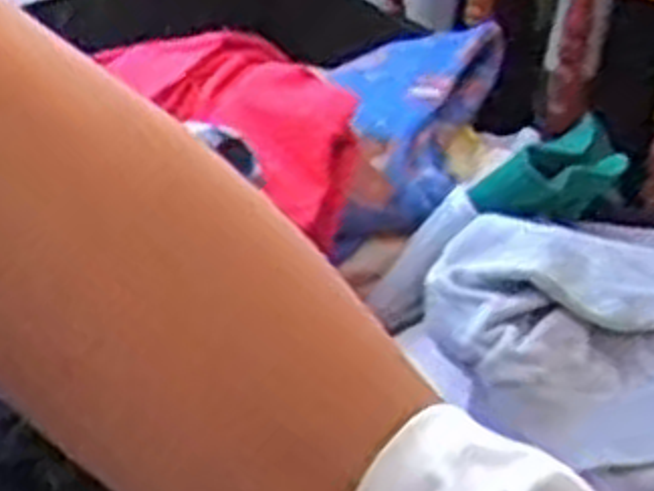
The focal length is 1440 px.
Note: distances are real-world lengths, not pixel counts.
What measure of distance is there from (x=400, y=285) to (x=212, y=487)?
699 millimetres

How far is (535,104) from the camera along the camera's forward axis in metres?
1.46

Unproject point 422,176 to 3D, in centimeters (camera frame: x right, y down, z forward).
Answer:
(6.6, -4.7, 101.2)

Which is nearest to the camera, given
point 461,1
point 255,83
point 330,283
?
point 330,283

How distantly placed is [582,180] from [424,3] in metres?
0.54

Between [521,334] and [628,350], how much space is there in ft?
0.23

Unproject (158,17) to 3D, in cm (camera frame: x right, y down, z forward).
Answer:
(-17.3, -23.3, 148.0)

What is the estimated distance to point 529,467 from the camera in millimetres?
332

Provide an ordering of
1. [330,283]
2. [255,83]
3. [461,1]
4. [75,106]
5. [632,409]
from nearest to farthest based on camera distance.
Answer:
[75,106]
[330,283]
[632,409]
[255,83]
[461,1]

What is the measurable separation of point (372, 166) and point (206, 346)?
71.5 cm

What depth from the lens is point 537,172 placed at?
0.98 metres

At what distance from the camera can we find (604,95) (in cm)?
131.7

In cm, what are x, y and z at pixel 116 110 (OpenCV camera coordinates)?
(-4.5, -2.9, 30.6)

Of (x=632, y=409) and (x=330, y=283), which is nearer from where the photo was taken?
(x=330, y=283)

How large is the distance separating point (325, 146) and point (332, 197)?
36 mm

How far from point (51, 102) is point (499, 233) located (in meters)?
0.65

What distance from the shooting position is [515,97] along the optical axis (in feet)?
4.81

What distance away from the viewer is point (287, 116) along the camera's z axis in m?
0.99

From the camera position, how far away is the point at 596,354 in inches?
34.81

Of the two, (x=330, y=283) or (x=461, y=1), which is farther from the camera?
(x=461, y=1)

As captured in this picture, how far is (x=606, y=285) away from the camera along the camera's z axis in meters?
0.91

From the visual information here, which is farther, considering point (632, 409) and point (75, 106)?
point (632, 409)

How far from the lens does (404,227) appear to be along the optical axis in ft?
3.35
